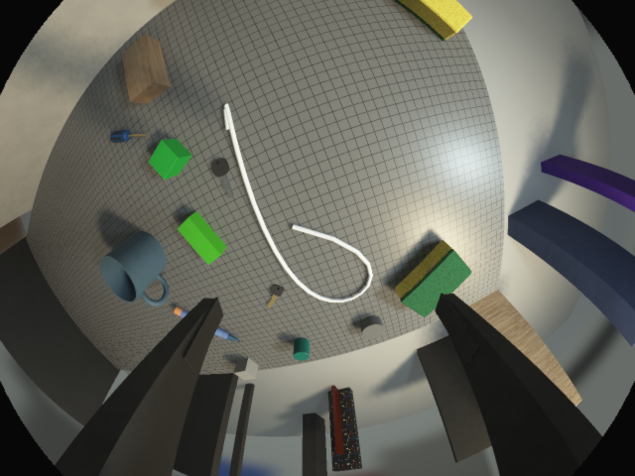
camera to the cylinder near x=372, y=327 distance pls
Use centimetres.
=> 33.3
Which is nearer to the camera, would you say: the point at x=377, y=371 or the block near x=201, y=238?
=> block near x=201, y=238
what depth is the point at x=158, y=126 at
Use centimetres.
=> 21.0
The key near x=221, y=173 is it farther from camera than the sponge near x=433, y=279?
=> Nope.
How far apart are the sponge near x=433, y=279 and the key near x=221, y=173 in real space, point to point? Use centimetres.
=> 31.8
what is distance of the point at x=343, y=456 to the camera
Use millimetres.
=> 1301
